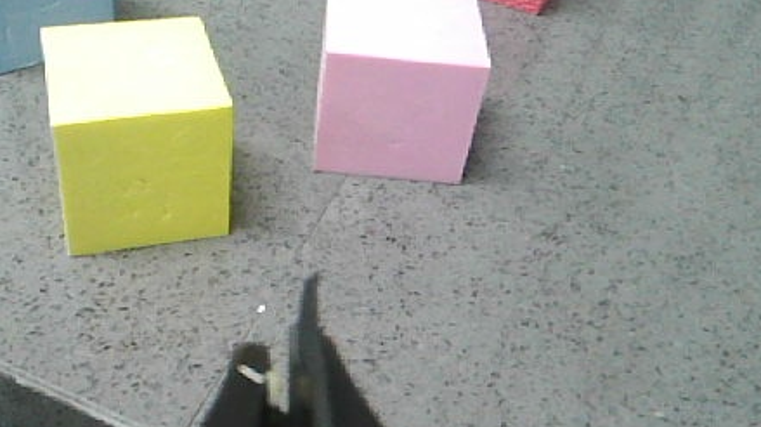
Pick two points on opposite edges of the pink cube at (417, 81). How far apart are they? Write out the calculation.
True size ≈ 6.2 cm
Edge pixels: (321, 72), (484, 88)
Size in pixels = √((484 - 321)² + (88 - 72)²) = 164 px
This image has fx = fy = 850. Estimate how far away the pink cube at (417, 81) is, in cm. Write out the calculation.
Distance = focal length · true size / size in pixels = 850 · 6.2 / 164 = 32.1 cm
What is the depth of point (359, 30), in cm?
33.3
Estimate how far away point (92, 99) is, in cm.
28.5
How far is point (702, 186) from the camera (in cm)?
36.9
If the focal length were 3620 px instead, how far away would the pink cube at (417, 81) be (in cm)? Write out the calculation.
Distance = focal length · true size / size in pixels = 3620 · 6.2 / 164 = 136.9 cm
